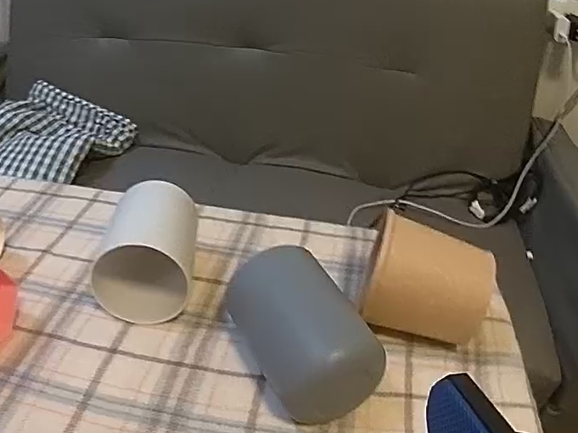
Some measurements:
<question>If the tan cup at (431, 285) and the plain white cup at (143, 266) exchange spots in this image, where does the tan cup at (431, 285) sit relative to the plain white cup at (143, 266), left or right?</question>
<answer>left</answer>
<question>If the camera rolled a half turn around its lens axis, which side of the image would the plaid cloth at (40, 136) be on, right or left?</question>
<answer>right</answer>
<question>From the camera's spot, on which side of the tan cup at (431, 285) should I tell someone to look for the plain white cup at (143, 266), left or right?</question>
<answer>left</answer>
